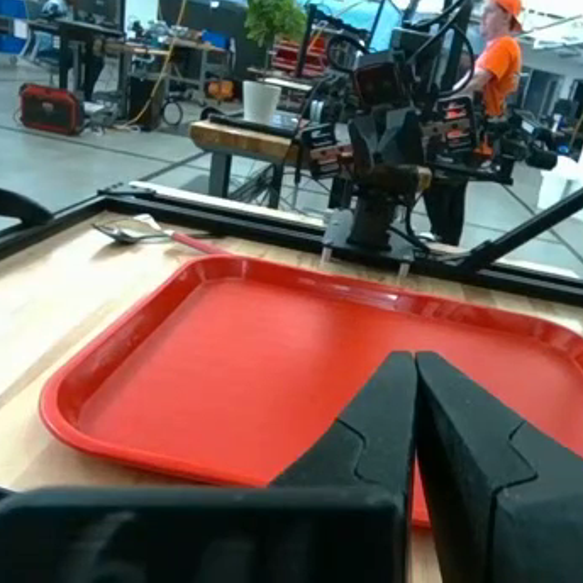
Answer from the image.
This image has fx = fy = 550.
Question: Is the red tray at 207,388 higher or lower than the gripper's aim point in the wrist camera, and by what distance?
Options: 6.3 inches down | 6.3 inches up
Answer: 6.3 inches down

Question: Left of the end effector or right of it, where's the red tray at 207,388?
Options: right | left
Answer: left

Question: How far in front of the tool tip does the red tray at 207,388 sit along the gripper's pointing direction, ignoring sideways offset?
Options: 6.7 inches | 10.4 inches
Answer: 10.4 inches

